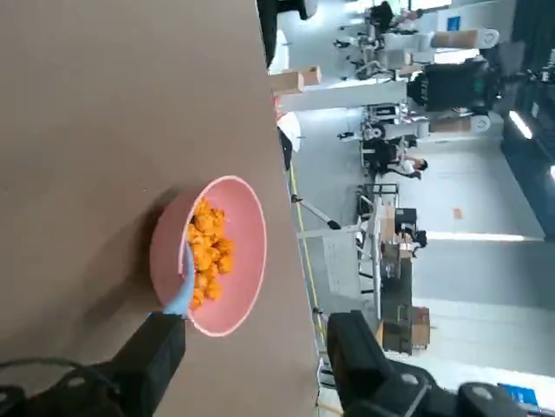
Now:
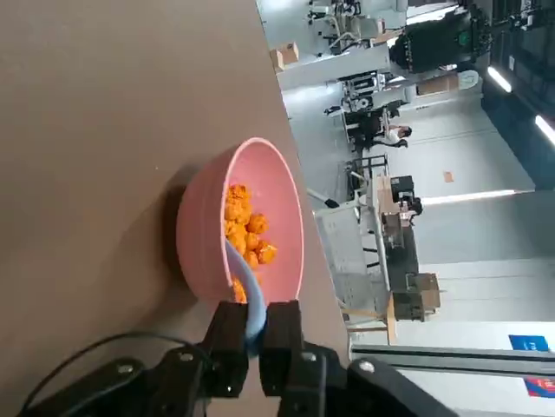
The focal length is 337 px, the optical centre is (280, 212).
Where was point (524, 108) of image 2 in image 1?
[542, 156]
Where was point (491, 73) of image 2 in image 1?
[512, 117]
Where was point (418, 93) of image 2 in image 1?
[430, 131]
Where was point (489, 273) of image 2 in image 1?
[486, 316]
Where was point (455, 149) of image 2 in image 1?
[468, 188]
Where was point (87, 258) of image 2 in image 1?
[73, 258]
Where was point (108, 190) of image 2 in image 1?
[99, 208]
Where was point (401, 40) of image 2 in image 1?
[419, 78]
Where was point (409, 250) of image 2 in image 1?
[405, 282]
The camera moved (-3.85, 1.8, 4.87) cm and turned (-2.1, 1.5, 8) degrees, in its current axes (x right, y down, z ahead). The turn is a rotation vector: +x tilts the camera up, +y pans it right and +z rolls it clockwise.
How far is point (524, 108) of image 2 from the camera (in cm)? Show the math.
Same point in image 1: (542, 156)
Lens distortion: small
With the camera's turn undone = (542, 156) rotated by (2.1, -1.5, -8) degrees = (519, 109)
Disparity in x = 519 − 524 = -5 px, too small to triangulate
Depth by eye ≈ 578.3 cm
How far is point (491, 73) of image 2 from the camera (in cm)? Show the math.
Same point in image 1: (512, 117)
Lens distortion: small
With the camera's turn undone = (512, 117) rotated by (2.1, -1.5, -8) degrees = (486, 75)
Disparity in x = 486 − 491 = -5 px, too small to triangulate
Depth by eye ≈ 632.3 cm
